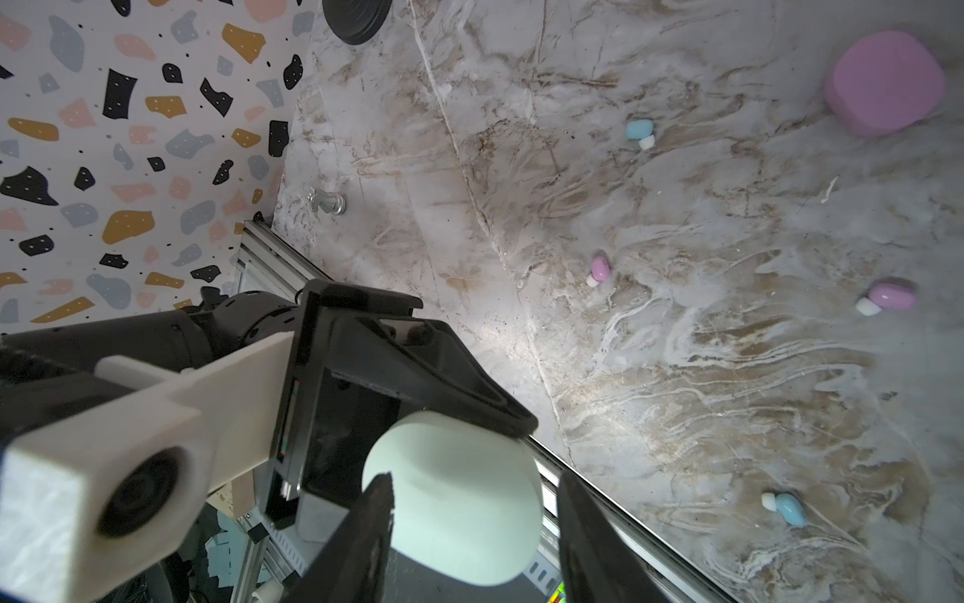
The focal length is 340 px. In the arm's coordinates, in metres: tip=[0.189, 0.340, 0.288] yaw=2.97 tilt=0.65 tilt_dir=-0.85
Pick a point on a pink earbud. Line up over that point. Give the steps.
Pink earbud: at (599, 269)
Where the gripper would land: (495, 464)
Error right in the image ≈ -0.012 m (measured parallel to the ground, though from here the point appears right of the landing spot)
Error up in the image ≈ 0.060 m
Image right, in the arm's axes = (cos(yaw), sin(yaw)) = (cos(2.97), sin(2.97)) = (-0.985, 0.171)
Image up, in the arm's axes = (-sin(yaw), cos(yaw)) = (-0.171, -0.985)
Move = error right × image right + error up × image up = -0.012 × (-0.985, 0.171) + 0.060 × (-0.171, -0.985) = (0.002, -0.061) m
New position = tip + move = (0.189, 0.340) + (0.002, -0.061) = (0.191, 0.279) m
Length of the move = √(0.002² + (-0.061)²) = 0.061 m
Lined up to begin with (within 0.02 m)? 0.061 ≥ 0.02, so no
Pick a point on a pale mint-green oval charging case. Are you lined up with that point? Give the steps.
Pale mint-green oval charging case: at (458, 501)
Where the gripper would land: (495, 464)
Error right in the image ≈ -0.010 m
Error up in the image ≈ -0.011 m
Image right, in the arm's axes = (cos(yaw), sin(yaw)) = (cos(2.97), sin(2.97)) = (-0.985, 0.171)
Image up, in the arm's axes = (-sin(yaw), cos(yaw)) = (-0.171, -0.985)
Move = error right × image right + error up × image up = -0.010 × (-0.985, 0.171) + (-0.011) × (-0.171, -0.985) = (0.012, 0.009) m
New position = tip + move = (0.189, 0.340) + (0.012, 0.009) = (0.201, 0.349) m
Length of the move = √(0.012² + 0.009²) = 0.015 m
Lined up (within 0.02 m)? 0.015 < 0.02, so yes
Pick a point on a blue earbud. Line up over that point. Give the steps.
Blue earbud: at (785, 509)
Where the gripper would land: (495, 464)
Error right in the image ≈ 0.131 m
Error up in the image ≈ -0.118 m
Image right, in the arm's axes = (cos(yaw), sin(yaw)) = (cos(2.97), sin(2.97)) = (-0.985, 0.171)
Image up, in the arm's axes = (-sin(yaw), cos(yaw)) = (-0.171, -0.985)
Move = error right × image right + error up × image up = 0.131 × (-0.985, 0.171) + (-0.118) × (-0.171, -0.985) = (-0.109, 0.139) m
New position = tip + move = (0.189, 0.340) + (-0.109, 0.139) = (0.080, 0.479) m
Length of the move = √((-0.109)² + 0.139²) = 0.177 m
Lined up to begin with (within 0.02 m)? 0.177 ≥ 0.02, so no
